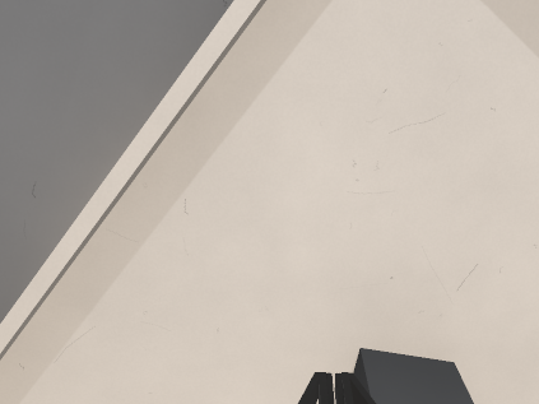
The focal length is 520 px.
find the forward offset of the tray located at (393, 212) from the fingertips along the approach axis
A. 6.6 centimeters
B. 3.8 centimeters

B.

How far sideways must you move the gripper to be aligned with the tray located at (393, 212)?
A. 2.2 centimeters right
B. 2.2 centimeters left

A.

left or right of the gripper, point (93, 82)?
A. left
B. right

A.

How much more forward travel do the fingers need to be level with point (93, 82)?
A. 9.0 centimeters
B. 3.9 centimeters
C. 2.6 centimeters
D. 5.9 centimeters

B.

